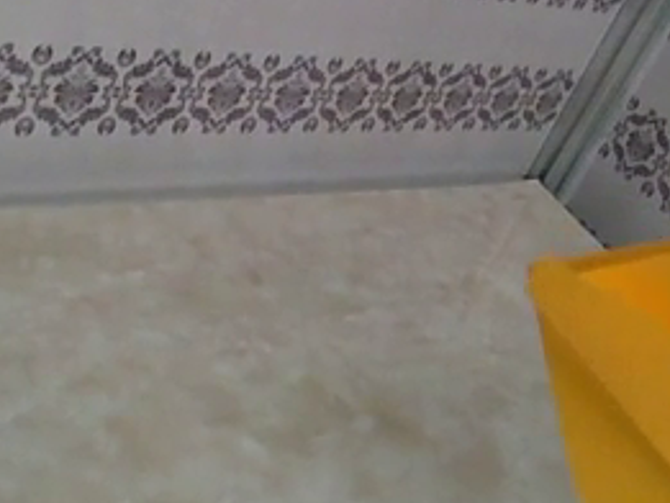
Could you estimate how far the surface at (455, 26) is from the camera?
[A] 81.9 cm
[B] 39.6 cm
A
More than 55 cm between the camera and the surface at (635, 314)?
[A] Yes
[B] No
B
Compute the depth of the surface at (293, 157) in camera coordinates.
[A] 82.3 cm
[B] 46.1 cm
A
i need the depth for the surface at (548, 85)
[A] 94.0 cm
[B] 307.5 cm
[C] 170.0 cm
A
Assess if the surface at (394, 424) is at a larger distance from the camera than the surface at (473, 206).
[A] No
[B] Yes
A
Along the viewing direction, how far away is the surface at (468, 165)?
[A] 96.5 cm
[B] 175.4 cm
A
